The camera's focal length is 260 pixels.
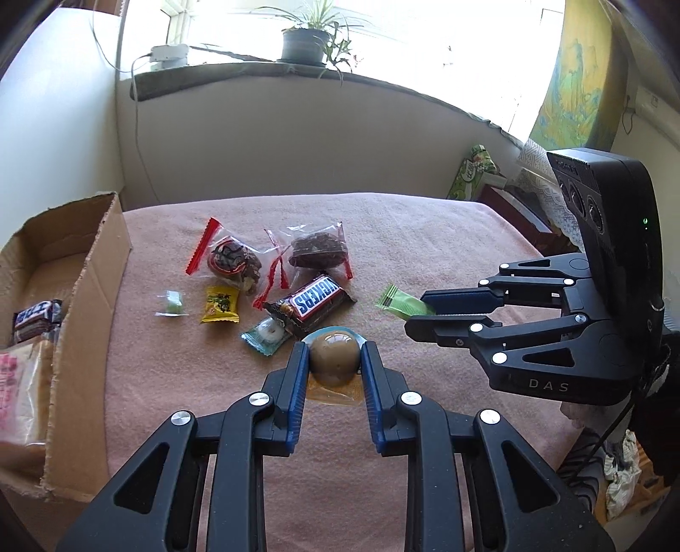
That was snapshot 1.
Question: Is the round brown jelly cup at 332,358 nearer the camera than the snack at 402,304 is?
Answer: Yes

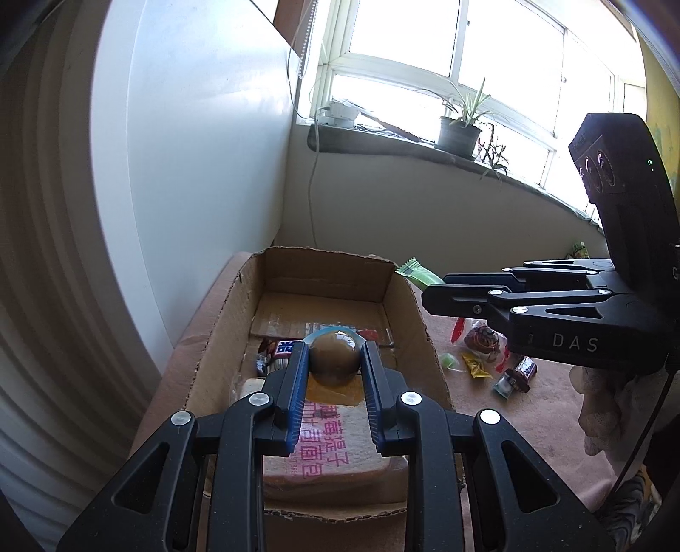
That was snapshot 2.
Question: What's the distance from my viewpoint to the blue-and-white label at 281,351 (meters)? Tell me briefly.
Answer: Close to 0.227 m.

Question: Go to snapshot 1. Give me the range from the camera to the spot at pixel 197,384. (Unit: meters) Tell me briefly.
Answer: Somewhere near 0.144 m.

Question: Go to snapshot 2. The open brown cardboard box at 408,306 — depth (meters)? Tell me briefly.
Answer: Maybe 0.256 m.

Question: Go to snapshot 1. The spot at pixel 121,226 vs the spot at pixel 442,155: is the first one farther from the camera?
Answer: No

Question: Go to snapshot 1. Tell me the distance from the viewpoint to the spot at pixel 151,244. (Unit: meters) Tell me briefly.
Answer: It's roughly 0.222 m from the lens.

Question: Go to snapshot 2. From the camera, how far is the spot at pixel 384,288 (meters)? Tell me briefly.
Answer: 0.322 m or so.

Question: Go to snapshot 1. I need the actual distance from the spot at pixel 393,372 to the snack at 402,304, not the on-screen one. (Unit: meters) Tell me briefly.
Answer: Best guess: 0.078 m.

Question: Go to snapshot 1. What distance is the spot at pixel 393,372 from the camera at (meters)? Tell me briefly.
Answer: About 0.100 m from the camera.

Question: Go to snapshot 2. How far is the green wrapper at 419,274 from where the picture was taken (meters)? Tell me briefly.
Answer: It's about 0.165 m away.

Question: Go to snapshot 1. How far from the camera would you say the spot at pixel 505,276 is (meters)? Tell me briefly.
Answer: The camera is 0.165 m from the spot at pixel 505,276.

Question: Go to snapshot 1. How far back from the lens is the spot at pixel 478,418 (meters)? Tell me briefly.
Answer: 0.065 m, roughly.

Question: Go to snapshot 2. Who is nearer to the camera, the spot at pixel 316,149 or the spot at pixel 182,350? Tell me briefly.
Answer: The nearer one is the spot at pixel 182,350.

